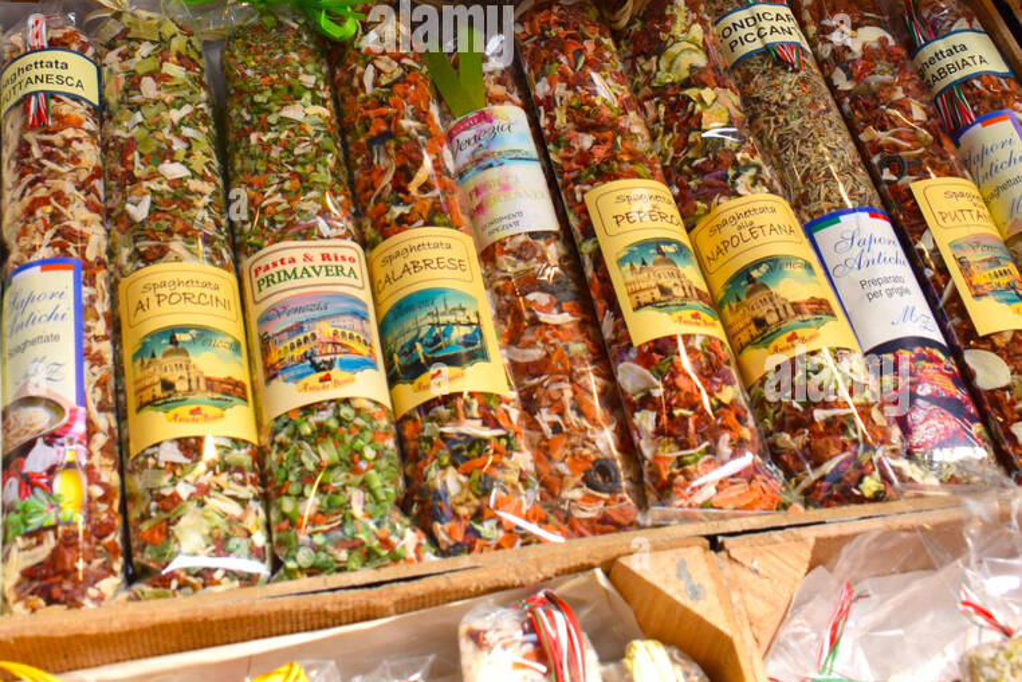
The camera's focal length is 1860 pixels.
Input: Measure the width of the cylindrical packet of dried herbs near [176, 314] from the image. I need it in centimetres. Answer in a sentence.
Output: The width across the cylindrical packet of dried herbs near [176, 314] works out to 4 cm.
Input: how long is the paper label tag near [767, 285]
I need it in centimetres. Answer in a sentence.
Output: Lengthwise, the paper label tag near [767, 285] comes in at around 6 cm.
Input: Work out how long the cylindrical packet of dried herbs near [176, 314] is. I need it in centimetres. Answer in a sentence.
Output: The actual length of the cylindrical packet of dried herbs near [176, 314] is close to 20 cm.
